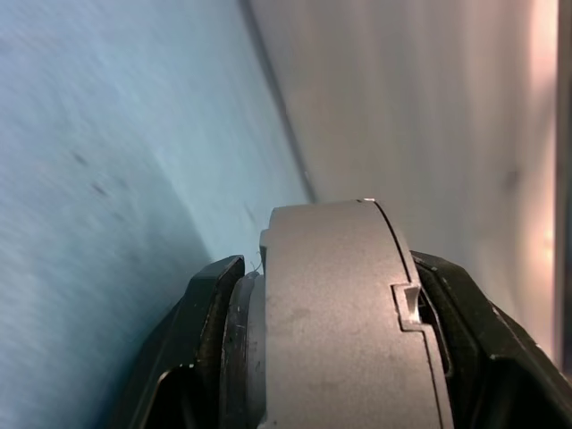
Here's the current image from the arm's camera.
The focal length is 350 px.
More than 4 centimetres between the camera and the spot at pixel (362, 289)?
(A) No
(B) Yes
B

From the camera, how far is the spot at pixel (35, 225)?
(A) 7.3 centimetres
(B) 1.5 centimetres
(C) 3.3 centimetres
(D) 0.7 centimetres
A

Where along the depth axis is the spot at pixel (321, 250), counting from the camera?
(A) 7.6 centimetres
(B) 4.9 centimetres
A

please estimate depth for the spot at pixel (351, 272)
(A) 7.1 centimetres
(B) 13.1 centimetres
A

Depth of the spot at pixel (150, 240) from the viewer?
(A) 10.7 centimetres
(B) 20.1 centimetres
A

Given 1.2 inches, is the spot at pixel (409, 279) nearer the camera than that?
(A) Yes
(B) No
B

